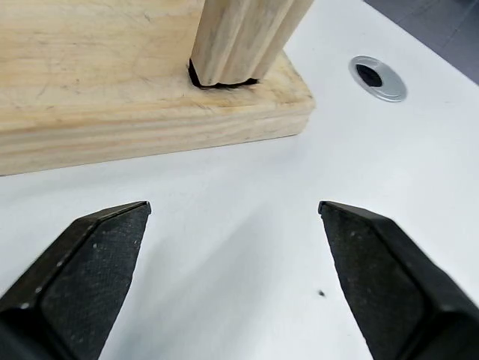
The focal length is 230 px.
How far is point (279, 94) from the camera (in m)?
0.157
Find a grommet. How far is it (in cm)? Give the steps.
Location: (379, 77)
Endpoints: (353, 58), (403, 99)
Size in the image = sqrt((403 - 353)**2 + (99 - 58)**2) = 65 px
Real size ~ 6.6 cm
Distance from the camera = focal length * real size / size in the image = 230 * 6.6 / 65 = 23.4 cm
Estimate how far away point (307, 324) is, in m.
0.116
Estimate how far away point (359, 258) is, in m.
0.071
